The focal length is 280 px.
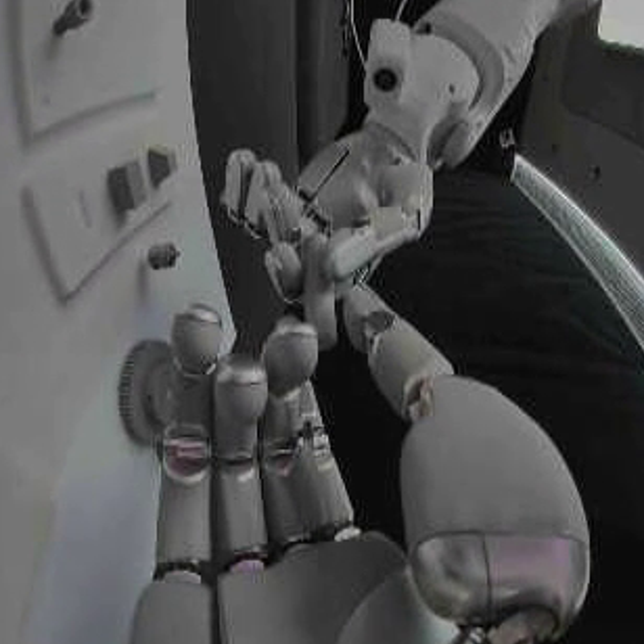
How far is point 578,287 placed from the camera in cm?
118.9

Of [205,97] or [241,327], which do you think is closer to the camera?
[205,97]

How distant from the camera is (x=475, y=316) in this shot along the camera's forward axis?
1068 millimetres

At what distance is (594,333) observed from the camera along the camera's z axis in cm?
96.2

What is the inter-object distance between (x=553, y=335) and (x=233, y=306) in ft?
4.22

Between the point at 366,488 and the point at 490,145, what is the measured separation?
2522 millimetres

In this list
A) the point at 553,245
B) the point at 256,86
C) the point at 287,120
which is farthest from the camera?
the point at 553,245

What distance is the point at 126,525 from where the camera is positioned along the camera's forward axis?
153 mm

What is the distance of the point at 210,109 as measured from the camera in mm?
253

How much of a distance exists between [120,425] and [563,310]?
5.296 ft

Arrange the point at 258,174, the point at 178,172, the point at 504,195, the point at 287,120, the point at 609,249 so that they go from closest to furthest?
the point at 258,174 → the point at 178,172 → the point at 287,120 → the point at 609,249 → the point at 504,195

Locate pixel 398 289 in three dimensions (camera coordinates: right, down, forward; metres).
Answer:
(0.330, -0.117, 1.195)

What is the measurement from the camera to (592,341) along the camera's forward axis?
931mm

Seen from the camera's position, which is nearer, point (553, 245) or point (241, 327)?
point (241, 327)

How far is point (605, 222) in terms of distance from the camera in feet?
3.80

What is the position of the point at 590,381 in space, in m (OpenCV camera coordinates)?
(1.091, 0.158, 0.799)

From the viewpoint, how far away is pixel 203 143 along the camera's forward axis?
0.26 meters

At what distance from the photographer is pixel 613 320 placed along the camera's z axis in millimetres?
1009

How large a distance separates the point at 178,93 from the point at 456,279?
1.28 m

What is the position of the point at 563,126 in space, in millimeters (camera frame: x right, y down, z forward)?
(1701, -1256, 1431)

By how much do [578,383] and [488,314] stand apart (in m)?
0.45

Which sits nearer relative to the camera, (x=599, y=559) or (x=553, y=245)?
(x=599, y=559)

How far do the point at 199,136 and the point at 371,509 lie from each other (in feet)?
2.28
